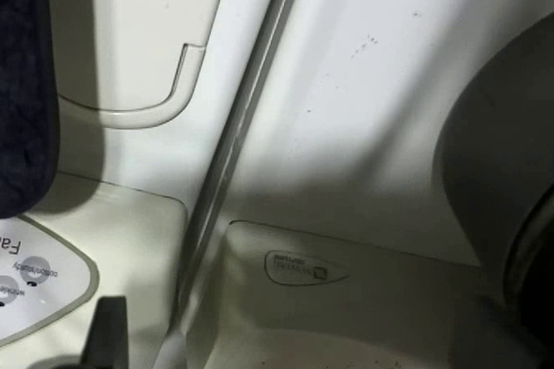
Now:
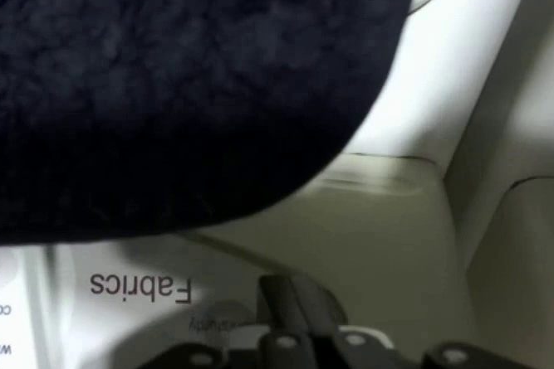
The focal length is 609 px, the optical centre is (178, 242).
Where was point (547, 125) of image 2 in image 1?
[246, 193]
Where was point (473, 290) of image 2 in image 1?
[206, 280]
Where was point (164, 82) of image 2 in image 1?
out of view
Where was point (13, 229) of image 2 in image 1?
out of view
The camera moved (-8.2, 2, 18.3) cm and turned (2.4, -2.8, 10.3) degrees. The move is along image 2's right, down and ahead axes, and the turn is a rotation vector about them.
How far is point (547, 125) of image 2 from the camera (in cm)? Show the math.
Same point in image 1: (246, 193)
Lens distortion: small
Corrected for the turn = (246, 193) rotated by (-2.4, 2.8, -10.3) degrees = (268, 204)
Disparity in x = 268 - 547 = -279 px
Pixels from centre = 268 - 178 = 90 px
Depth = (focal length * move right - pixels from centre * move ahead) / disparity = (609 * (-8.2) - 90 * 18.3) / (-279) = (-4993.8 - 1647) / (-279) = -6640.8 / (-279) = 23.8 cm
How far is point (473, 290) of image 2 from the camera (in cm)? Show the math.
Same point in image 1: (206, 280)
Lens distortion: small
Corrected for the turn = (206, 280) rotated by (-2.4, 2.8, -10.3) degrees = (245, 297)
Disparity in x = 245 - 473 = -228 px
Pixels from centre = 245 - 178 = 67 px
Depth = (focal length * move right - pixels from centre * move ahead) / disparity = (609 * (-8.2) - 67 * 18.3) / (-228) = (-4993.8 - 1226.1) / (-228) = -6219.9 / (-228) = 27.3 cm
